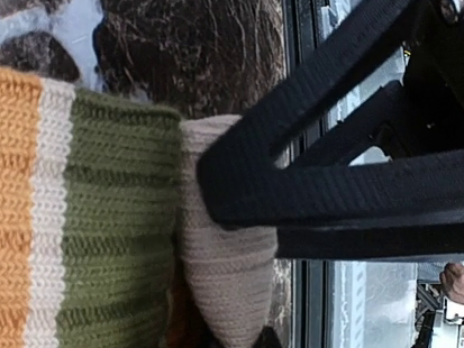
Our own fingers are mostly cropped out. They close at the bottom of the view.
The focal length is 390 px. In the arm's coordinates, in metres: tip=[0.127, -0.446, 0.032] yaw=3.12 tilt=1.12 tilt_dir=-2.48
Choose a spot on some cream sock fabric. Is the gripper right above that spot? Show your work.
Cream sock fabric: at (227, 264)
Where the gripper would land: (185, 329)
Offset right in the image ≈ -0.015 m (as if seen from straight overhead; perspective puts the point's pixel right of the landing spot)
Offset up in the image ≈ 0.023 m
Image right, in the arm's axes = (cos(yaw), sin(yaw)) = (cos(3.12), sin(3.12)) = (-1.000, 0.022)
Image up, in the arm's axes = (-sin(yaw), cos(yaw)) = (-0.022, -1.000)
Move = offset right · image right + offset up · image up = -0.015 · (-1.000, 0.022) + 0.023 · (-0.022, -1.000) = (0.014, -0.023) m
Goal = tip + move = (0.127, -0.446) + (0.014, -0.023) = (0.141, -0.469) m
Distance to move = √(0.014² + (-0.023)²) = 0.027 m
Lined up (within 0.02 m)? 0.027 ≥ 0.02, so no
